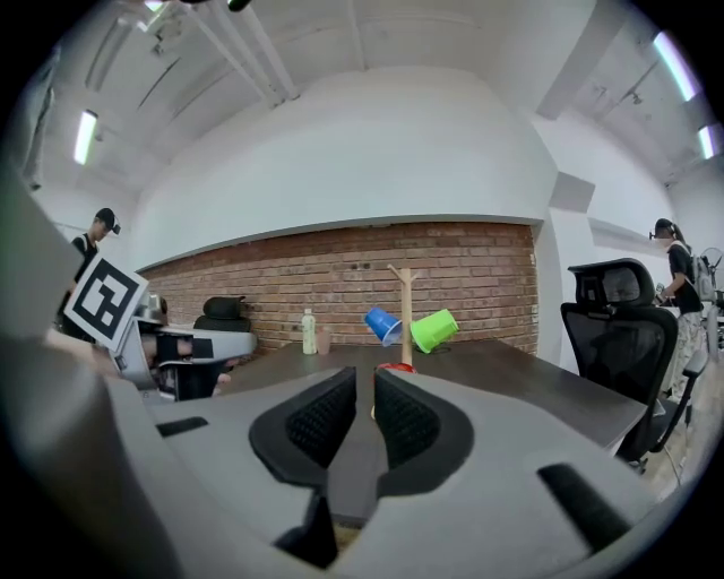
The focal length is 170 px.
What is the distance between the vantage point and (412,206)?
80.0 centimetres

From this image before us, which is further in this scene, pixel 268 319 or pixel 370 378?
pixel 268 319

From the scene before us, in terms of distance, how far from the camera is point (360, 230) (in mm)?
980

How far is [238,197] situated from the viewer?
1002mm

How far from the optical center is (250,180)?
3.252ft

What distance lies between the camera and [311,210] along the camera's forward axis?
0.887 metres

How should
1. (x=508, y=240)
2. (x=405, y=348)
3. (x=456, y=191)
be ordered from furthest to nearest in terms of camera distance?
(x=508, y=240)
(x=456, y=191)
(x=405, y=348)

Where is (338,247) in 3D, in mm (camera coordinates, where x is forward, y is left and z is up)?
(995, 141, 219)

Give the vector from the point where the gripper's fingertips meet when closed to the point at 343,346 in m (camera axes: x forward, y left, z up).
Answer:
(0.801, 0.099, -0.296)

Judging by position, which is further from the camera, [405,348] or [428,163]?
[428,163]

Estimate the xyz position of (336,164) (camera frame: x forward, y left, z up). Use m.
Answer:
(0.881, 0.153, 0.705)

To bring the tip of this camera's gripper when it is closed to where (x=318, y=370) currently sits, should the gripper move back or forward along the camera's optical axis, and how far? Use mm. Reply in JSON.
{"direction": "forward", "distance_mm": 489}

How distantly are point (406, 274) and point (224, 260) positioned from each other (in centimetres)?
146.1

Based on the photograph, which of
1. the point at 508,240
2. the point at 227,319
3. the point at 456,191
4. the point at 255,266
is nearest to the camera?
the point at 456,191

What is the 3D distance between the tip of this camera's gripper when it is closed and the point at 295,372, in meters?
0.588

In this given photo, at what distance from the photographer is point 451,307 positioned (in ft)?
2.838

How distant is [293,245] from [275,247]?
0.146 m

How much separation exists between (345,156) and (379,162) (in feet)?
0.698

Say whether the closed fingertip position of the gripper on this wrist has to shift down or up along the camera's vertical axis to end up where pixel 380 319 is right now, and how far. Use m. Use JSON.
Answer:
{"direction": "down", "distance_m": 0.029}

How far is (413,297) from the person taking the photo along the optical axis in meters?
0.903

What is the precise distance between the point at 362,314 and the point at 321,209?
0.626 meters

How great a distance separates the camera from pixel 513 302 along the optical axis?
80.1 centimetres

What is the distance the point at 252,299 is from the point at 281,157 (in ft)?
3.320

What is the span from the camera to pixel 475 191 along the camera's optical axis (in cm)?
74.5

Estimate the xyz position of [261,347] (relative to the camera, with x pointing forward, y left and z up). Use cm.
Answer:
(103.7, 69.5, -44.3)

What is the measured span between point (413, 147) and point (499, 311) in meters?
1.069

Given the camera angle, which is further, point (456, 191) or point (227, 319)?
point (227, 319)
